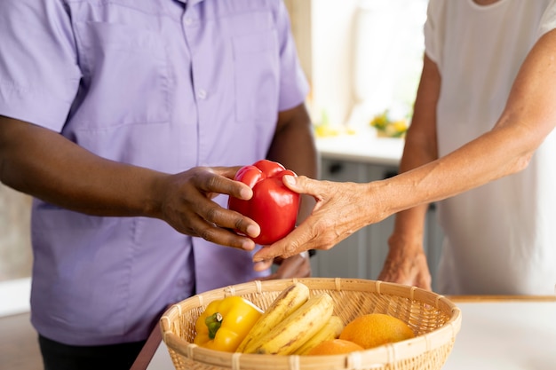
Give an estimate of the overall length of the orange fruit @ (376, 330). [millimetres] Use a full sentence.
The span of the orange fruit @ (376, 330) along its longest direction is 77 mm.
Please work out how wide the red bell pepper @ (267, 200) is. [millimetres] Use a full sentence.
The width across the red bell pepper @ (267, 200) works out to 85 mm.
